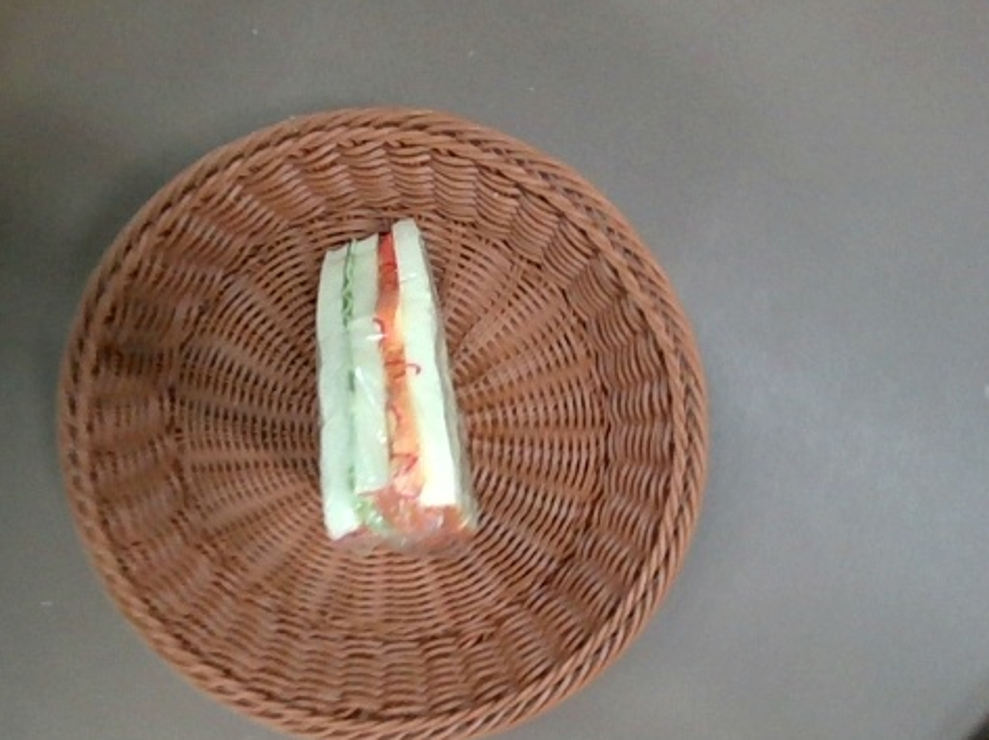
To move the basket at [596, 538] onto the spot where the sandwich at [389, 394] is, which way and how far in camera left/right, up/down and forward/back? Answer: Left: 9.6 centimeters, up: 6.6 centimeters and back: 9.4 centimeters.
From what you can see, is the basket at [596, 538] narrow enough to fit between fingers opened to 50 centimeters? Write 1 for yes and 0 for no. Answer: 1
